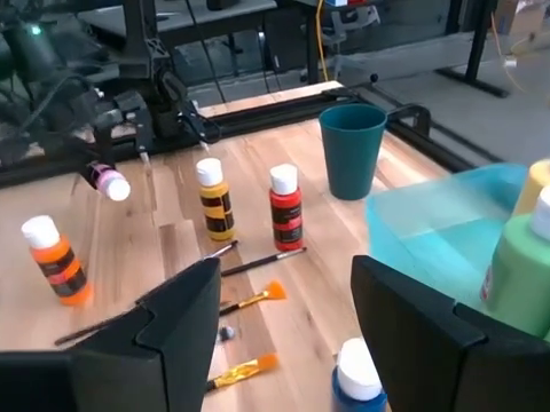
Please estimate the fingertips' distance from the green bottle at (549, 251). 17.6 cm in a straight line.
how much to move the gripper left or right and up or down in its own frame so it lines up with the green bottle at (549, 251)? You'd move 15.0 cm to the right and 3.8 cm down.
